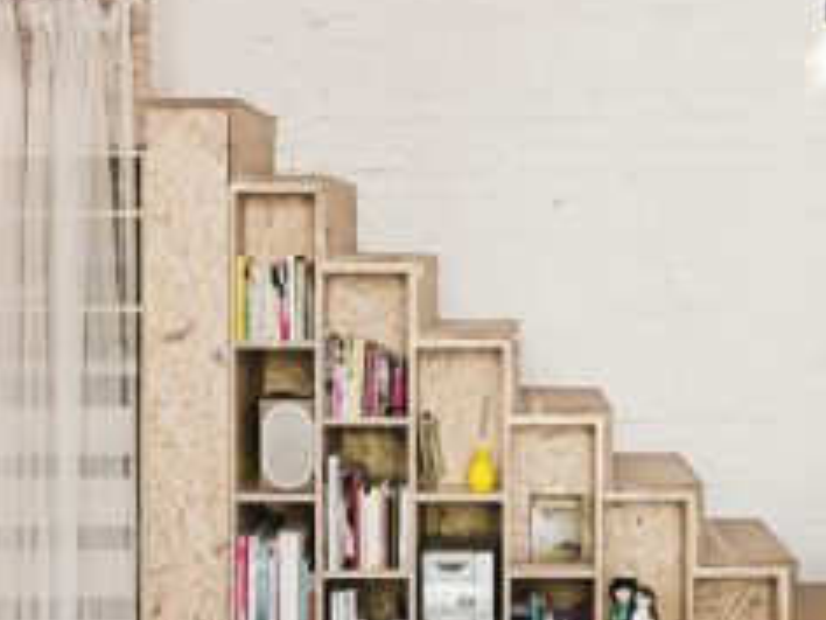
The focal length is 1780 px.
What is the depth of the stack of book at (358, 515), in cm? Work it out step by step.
Opposite edges: (336, 456), (336, 576)
True span ≈ 30.1 cm
Span in pixels = 576 − 456 = 120 px
Distance from the camera = focal length × true span ÷ span in pixels = 1780 × 30.1 ÷ 120 = 446.5 cm
